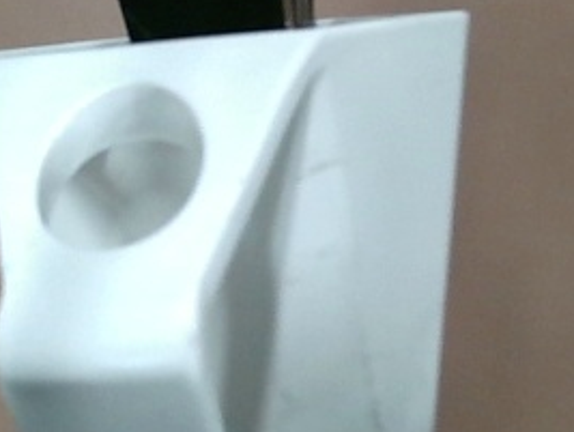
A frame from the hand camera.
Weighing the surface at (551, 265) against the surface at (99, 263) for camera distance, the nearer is the surface at (99, 263).
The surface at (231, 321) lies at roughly 12.8 cm from the camera.
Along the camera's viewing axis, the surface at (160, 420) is 12.0 cm out.
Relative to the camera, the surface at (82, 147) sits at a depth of 13.7 cm.
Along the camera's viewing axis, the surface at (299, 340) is 15.5 cm out.
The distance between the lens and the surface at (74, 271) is 12.0 cm.
